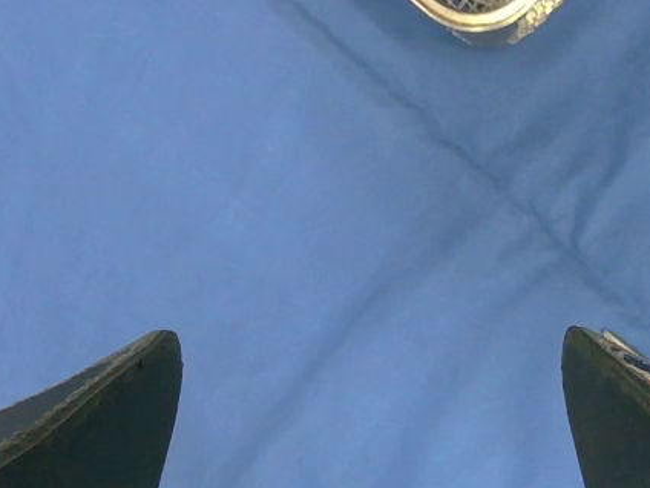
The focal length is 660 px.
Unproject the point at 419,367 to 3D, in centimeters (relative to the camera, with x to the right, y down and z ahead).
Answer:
(4.6, 6.0, 31.8)

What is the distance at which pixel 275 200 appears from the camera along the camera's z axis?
343 millimetres

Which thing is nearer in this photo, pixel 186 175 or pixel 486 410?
pixel 486 410

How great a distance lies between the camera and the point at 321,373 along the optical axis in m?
0.337

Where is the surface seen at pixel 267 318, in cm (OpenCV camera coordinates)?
(-2.9, 3.9, 34.8)

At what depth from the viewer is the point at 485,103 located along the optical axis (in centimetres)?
30.2

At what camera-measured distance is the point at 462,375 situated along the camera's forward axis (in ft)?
1.020

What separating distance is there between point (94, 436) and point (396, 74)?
0.250 meters

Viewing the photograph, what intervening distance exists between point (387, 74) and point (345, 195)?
62 millimetres

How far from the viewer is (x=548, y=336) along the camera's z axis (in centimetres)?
29.5

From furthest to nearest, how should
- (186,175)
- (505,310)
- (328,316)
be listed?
(186,175) → (328,316) → (505,310)

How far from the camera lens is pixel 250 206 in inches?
13.74

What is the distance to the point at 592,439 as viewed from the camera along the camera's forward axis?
122 millimetres

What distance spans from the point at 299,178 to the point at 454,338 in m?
0.111

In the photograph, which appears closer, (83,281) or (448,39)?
(448,39)

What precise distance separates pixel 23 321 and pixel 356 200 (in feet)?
0.726

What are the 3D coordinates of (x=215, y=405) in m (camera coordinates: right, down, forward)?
(-0.058, 0.088, 0.362)

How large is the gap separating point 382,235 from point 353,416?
0.092m

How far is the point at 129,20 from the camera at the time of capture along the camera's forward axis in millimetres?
371

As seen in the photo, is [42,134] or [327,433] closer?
[327,433]

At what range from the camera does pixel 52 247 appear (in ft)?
1.301

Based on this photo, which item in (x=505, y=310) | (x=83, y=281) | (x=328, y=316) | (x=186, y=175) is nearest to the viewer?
(x=505, y=310)
